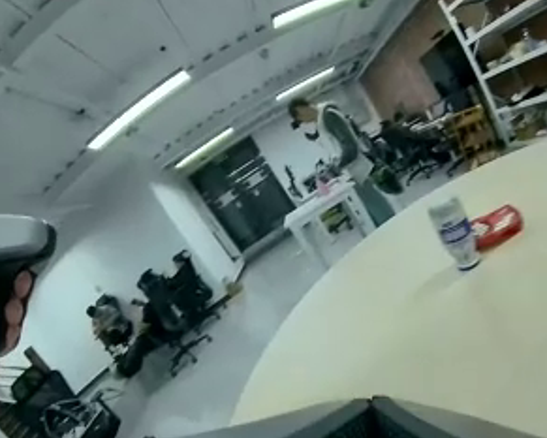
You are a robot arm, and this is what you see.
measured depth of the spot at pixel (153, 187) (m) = 5.1
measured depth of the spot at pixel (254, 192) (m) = 6.4
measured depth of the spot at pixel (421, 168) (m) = 4.3
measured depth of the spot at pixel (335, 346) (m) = 0.3
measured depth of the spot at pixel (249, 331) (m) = 2.9
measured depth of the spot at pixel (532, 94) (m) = 2.0
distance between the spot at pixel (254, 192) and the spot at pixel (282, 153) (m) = 1.0
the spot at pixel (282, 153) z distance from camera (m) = 6.3
